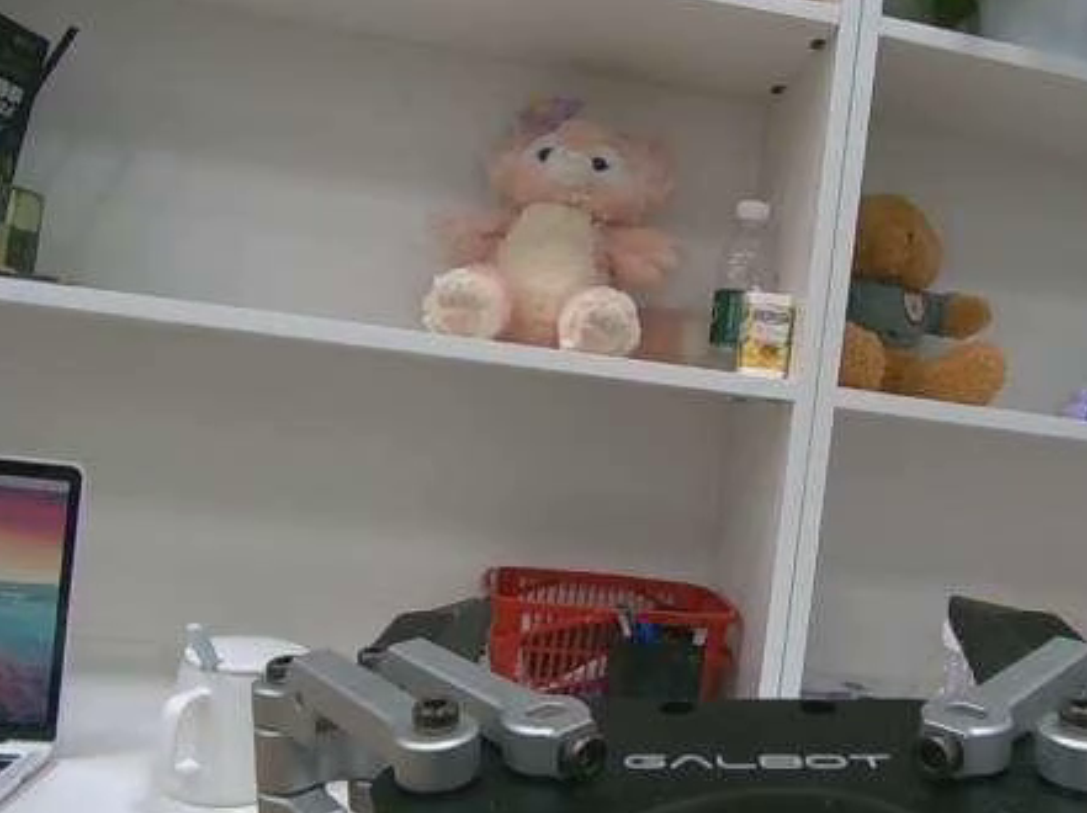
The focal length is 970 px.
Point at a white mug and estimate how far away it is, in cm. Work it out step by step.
Position in the image: (220, 720)
Edge pixels: (195, 803), (245, 636)
Size in the image = sqrt((245 - 195)^2 + (803 - 636)^2) = 174 px
True size: about 11.4 cm
Distance = focal length * true size / size in the image = 970 * 11.4 / 174 = 63.6 cm
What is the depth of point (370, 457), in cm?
103.6
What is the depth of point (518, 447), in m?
1.064
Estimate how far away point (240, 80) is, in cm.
101.1
